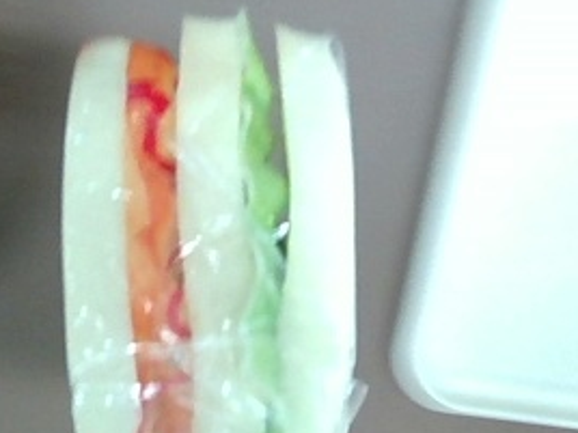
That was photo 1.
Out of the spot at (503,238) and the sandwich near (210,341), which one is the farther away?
The spot at (503,238).
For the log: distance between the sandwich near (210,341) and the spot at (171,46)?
10.7 inches.
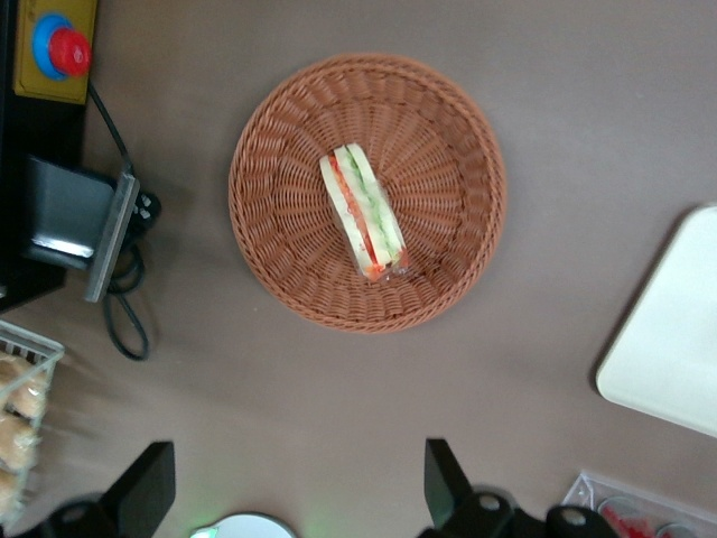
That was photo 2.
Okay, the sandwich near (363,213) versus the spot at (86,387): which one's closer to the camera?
The sandwich near (363,213).
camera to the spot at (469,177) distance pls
19.1 inches.
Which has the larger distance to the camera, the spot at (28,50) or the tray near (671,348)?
The tray near (671,348).
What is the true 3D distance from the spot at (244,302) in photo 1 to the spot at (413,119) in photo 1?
10.9 inches.
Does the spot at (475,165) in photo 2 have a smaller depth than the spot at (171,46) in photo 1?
No.
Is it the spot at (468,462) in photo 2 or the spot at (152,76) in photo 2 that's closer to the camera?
The spot at (152,76) in photo 2.
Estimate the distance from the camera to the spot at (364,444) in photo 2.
23.7 inches.
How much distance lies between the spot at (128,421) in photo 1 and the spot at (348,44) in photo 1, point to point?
11.0 inches.
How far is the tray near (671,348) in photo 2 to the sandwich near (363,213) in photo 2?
16.7 inches.
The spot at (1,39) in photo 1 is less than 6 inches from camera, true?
No.
